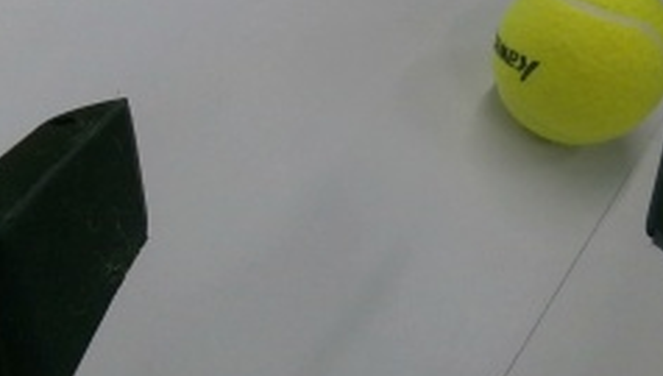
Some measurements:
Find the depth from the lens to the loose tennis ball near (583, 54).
~200mm.
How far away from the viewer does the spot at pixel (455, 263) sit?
~210mm.
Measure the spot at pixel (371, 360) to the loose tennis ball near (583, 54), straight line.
~123mm.
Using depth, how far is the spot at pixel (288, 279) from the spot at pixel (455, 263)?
~58mm.
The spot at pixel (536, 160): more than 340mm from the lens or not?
No.
